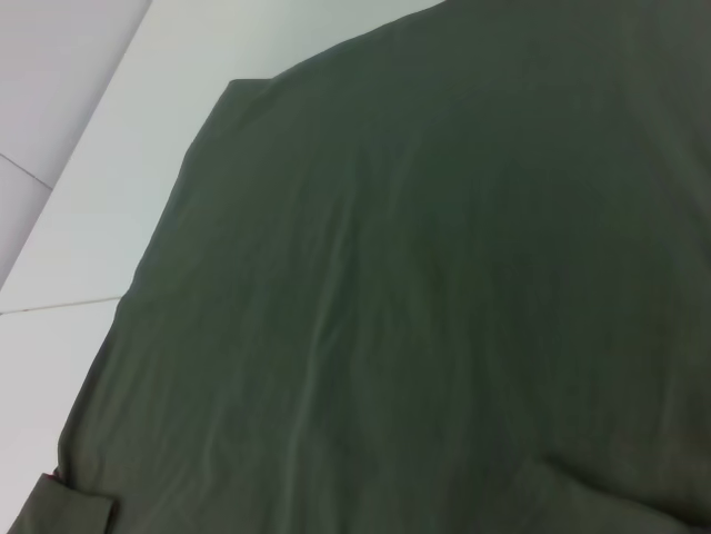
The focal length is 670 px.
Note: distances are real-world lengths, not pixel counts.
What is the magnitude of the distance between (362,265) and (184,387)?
6.83 inches

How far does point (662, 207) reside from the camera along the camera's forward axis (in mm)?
361

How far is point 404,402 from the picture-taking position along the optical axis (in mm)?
397

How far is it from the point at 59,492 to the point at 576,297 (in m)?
0.423

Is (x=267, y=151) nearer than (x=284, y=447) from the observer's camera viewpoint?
No

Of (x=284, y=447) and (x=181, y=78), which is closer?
(x=284, y=447)

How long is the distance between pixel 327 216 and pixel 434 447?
0.221 m

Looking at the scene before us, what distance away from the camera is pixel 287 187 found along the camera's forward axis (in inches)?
22.81

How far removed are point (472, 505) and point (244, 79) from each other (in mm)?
536

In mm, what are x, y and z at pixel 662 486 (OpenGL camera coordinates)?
(129, -93, -291)

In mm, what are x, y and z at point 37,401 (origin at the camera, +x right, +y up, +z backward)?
(-312, -127, -653)

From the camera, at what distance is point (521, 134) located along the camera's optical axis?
0.449 metres

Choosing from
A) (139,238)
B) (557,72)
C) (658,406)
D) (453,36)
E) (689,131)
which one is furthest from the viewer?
(139,238)

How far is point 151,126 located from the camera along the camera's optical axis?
2.678ft

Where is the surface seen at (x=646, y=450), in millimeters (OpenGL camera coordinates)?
(126, -80, -302)

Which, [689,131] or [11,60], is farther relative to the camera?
[11,60]

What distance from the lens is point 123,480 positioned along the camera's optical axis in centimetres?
50.9

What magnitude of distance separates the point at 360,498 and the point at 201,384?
185 millimetres

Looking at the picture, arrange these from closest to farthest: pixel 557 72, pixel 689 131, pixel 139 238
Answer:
pixel 689 131 < pixel 557 72 < pixel 139 238

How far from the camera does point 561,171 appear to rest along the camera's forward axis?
41.3cm

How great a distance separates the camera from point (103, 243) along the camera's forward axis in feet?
2.412

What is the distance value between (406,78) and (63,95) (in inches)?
23.67

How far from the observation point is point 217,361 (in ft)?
1.696
